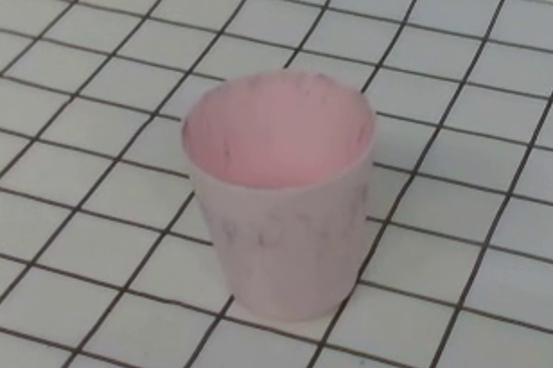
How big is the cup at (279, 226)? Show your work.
True size ≈ 10.7 cm
Opposite edges: (279, 72), (279, 320)
Size in pixels = 320 - 72 = 248 px
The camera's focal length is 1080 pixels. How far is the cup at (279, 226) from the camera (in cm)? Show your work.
Depth = focal length × true size / size in pixels = 1080 × 10.7 / 248 = 46.6 cm
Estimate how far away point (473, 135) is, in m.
0.565
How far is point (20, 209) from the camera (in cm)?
53.8
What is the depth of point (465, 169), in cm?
54.9
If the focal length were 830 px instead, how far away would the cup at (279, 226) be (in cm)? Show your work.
Depth = focal length × true size / size in pixels = 830 × 10.7 / 248 = 35.8 cm
